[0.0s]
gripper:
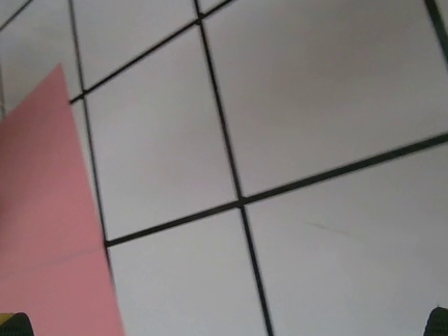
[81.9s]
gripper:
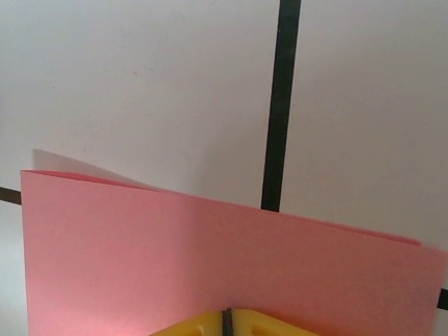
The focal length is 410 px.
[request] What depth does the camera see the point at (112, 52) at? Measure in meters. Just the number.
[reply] 0.092
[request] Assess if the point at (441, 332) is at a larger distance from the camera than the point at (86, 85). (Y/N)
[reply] N.
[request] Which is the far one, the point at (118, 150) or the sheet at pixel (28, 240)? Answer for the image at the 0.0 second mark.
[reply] sheet at pixel (28, 240)
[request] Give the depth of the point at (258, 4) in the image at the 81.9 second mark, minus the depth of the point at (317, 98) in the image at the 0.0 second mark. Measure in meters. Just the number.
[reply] -0.100
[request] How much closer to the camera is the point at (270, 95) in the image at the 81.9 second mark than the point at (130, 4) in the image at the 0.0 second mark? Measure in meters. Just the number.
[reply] 0.170
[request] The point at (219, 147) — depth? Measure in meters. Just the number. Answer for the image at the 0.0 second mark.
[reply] 0.205
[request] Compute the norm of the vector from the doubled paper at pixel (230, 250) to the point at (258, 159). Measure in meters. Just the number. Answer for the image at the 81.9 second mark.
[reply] 0.021
